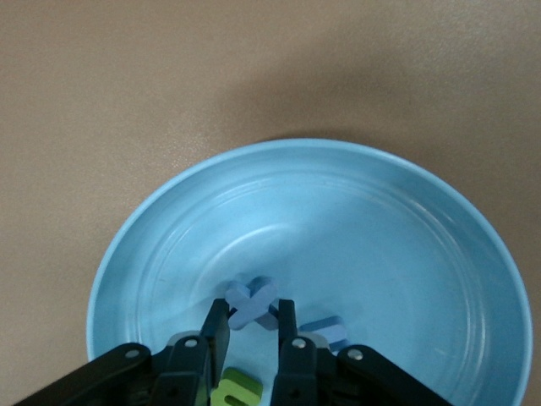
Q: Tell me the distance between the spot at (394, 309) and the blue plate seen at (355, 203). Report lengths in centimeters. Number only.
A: 5.9
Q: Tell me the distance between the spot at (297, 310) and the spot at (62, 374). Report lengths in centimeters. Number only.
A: 14.4
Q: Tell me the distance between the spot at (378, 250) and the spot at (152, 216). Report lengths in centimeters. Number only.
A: 10.7
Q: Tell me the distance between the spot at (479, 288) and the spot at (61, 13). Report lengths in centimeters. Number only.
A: 22.8
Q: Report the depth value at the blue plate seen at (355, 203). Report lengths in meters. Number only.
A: 0.152
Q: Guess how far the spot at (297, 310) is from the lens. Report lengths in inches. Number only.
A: 6.6
